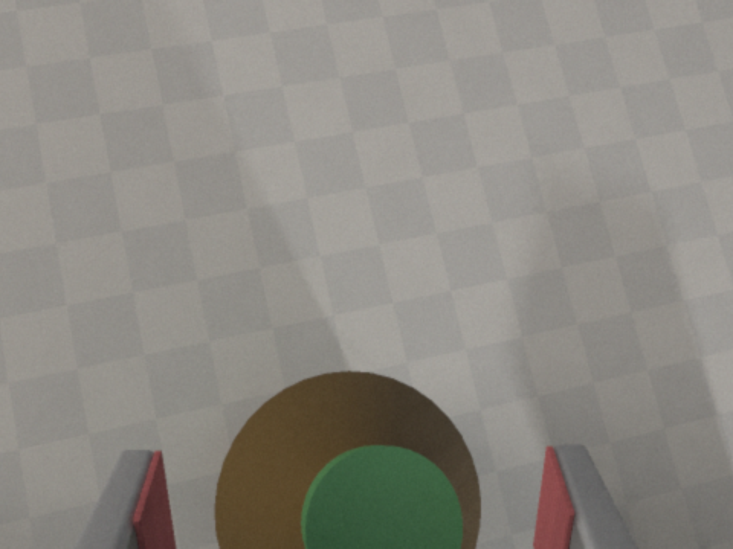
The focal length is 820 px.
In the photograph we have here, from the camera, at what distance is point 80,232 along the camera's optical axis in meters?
0.330

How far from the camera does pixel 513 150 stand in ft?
1.195

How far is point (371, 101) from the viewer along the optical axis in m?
0.359

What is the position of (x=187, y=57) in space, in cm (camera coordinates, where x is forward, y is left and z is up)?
(35.1, 7.7, 9.4)

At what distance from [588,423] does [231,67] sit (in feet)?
0.708

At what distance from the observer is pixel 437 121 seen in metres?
0.362

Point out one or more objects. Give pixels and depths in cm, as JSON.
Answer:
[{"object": "bottle", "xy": [355, 485], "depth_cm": 15.4}]

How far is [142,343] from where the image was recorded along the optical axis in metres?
0.325

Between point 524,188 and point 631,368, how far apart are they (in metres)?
0.091

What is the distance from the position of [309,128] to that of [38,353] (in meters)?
0.143

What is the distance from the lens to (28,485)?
1.013 feet

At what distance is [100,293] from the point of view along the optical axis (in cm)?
32.7

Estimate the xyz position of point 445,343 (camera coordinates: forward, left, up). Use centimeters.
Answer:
(34.2, -3.3, -2.9)

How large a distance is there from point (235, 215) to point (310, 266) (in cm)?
3.8

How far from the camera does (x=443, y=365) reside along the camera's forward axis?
0.340m
